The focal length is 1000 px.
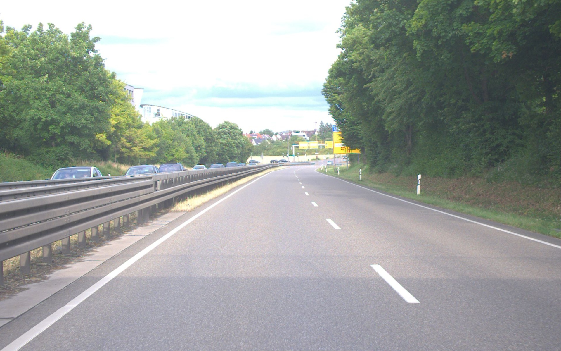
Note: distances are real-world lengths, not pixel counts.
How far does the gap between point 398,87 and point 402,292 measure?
5682cm

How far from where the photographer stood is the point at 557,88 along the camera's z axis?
38.1m

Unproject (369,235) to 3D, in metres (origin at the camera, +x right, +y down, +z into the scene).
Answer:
(1.87, 1.29, 20.55)

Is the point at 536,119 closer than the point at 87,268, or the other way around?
the point at 87,268

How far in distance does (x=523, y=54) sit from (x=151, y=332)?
24911mm

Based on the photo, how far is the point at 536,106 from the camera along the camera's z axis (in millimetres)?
40435

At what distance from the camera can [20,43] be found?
257ft

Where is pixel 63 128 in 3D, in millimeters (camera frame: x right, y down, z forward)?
(-15712, -3173, 73180)

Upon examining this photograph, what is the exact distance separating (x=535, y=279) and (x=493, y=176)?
3367 centimetres

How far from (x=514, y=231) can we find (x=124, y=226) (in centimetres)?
839

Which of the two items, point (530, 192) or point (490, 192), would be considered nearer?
point (530, 192)

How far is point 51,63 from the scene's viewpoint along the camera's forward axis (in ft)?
244

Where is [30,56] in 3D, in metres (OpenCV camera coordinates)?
(-18.54, -8.57, 74.83)

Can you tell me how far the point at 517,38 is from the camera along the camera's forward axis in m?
32.1

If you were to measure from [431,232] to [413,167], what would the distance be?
58695 mm

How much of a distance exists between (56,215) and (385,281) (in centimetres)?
437

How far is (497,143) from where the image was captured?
155 ft

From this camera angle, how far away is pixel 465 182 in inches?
2056

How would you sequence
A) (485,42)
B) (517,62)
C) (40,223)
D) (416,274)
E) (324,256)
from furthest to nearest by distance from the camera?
(517,62) → (485,42) → (324,256) → (416,274) → (40,223)

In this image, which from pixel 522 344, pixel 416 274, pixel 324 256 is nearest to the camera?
pixel 522 344

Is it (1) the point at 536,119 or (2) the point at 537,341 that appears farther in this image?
(1) the point at 536,119

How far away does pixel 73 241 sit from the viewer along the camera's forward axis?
15.5m

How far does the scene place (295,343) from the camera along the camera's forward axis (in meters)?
8.36
